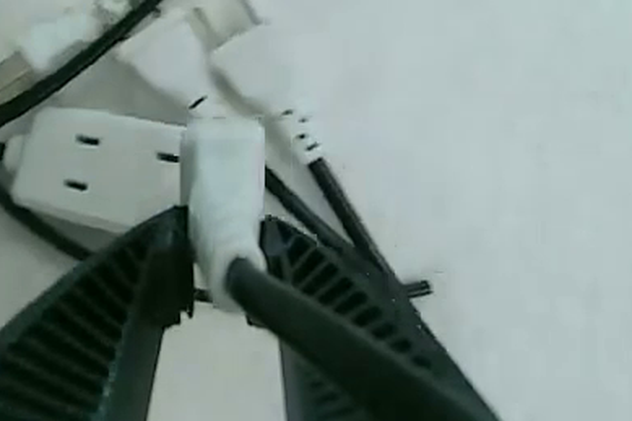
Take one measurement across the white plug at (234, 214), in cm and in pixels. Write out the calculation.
True size ≈ 1.3 cm
Opposite edges: (189, 214), (264, 214)
Size in the image = 264 − 189 = 75 px
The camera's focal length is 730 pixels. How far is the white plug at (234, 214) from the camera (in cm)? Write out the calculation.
Distance from the camera = focal length × true size ÷ size in the image = 730 × 1.3 ÷ 75 = 12.7 cm
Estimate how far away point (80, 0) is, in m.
0.215
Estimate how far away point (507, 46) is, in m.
0.204
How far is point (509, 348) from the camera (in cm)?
18.6
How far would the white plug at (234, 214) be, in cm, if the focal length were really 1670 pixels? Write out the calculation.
Distance from the camera = focal length × true size ÷ size in the image = 1670 × 1.3 ÷ 75 = 28.9 cm
